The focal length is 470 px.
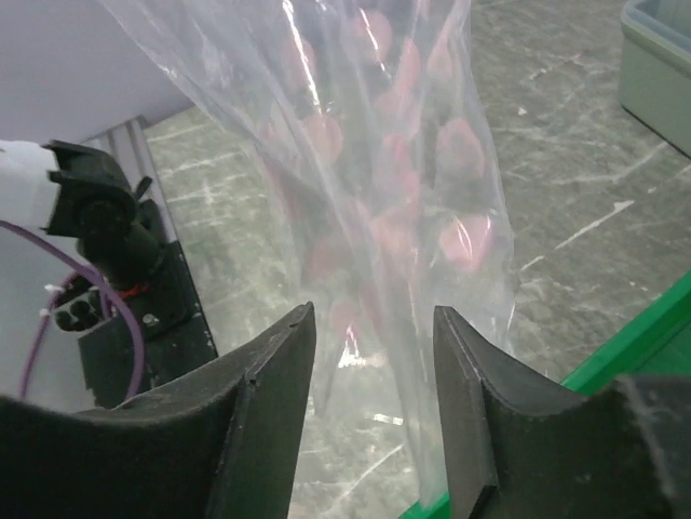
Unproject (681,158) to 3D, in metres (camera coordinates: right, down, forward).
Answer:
(0.356, -0.107, 0.458)

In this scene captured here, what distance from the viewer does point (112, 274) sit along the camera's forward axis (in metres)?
0.503

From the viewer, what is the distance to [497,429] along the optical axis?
63mm

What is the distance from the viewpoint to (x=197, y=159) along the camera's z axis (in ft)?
2.135

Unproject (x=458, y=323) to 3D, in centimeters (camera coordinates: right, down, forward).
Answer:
(3.0, 1.7, 12.1)

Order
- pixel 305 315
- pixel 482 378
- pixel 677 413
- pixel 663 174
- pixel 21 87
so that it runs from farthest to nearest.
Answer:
1. pixel 21 87
2. pixel 663 174
3. pixel 305 315
4. pixel 482 378
5. pixel 677 413

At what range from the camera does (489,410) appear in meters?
0.069

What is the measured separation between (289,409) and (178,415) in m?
0.057

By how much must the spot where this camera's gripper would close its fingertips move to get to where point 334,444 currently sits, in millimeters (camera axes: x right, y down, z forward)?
(-18, 135, 240)

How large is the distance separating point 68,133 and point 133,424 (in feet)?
2.604

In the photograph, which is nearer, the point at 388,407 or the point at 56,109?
the point at 388,407

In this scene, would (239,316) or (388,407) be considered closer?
(388,407)

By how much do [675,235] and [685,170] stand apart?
88 mm

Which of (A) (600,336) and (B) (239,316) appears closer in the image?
(A) (600,336)

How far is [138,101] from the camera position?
722 mm

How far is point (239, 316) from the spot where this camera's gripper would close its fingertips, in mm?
359

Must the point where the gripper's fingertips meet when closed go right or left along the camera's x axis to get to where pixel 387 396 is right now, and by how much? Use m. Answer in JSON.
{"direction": "right", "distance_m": 0.027}

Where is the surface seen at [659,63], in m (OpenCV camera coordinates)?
(0.306, -0.191, 0.424)

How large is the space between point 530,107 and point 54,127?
656 millimetres

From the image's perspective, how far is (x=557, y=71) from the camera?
0.579 metres

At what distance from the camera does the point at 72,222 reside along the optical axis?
1.442ft

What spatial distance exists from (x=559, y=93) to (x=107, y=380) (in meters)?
0.596

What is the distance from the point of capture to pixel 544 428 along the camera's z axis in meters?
0.043

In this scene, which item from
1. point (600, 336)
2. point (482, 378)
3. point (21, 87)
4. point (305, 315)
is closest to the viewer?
point (482, 378)

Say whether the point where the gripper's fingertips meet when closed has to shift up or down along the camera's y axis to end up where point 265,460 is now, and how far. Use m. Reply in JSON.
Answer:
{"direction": "down", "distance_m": 0.022}

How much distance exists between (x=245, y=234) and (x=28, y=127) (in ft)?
1.266

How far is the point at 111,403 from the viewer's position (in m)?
0.459
